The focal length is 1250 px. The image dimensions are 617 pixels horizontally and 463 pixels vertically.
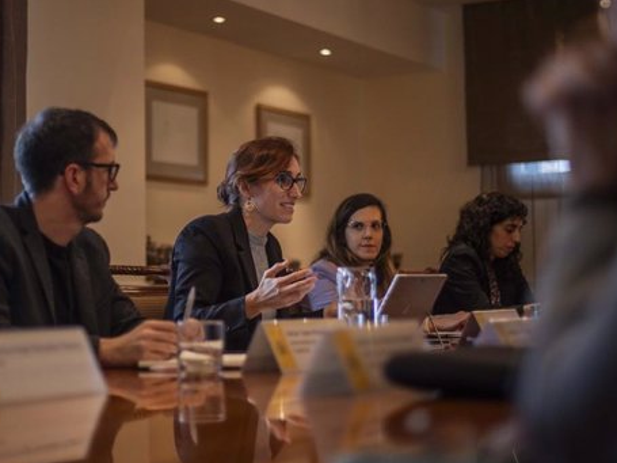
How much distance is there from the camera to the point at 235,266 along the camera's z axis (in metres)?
3.76

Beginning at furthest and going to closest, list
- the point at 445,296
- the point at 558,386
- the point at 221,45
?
the point at 221,45 → the point at 445,296 → the point at 558,386

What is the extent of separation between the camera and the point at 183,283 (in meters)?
3.63

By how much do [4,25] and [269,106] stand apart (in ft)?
12.4

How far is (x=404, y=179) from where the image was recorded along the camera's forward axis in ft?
32.5

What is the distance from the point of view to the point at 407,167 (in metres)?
9.90

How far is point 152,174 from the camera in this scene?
755 cm

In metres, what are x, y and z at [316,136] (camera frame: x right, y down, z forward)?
(0.06, -0.72, 9.40)

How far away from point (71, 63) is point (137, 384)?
396cm

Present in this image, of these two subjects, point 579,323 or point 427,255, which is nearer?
point 579,323

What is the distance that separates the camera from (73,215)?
2779 mm

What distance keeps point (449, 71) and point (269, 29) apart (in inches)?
86.7

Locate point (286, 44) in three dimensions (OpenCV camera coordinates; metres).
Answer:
(-0.15, -1.28, 8.49)

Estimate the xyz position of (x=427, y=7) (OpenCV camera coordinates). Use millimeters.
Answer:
(918, -1721, 9592)

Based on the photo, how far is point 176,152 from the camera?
25.6 feet

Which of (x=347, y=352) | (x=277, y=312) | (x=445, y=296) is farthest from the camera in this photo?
(x=445, y=296)

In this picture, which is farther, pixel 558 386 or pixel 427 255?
pixel 427 255

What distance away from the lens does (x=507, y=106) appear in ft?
30.5

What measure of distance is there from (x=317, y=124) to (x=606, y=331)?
28.8 ft

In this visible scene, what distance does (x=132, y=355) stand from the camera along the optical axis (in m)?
2.34

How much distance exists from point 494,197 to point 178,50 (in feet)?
9.86

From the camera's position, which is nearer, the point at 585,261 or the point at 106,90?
the point at 585,261

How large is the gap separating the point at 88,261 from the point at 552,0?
6782mm
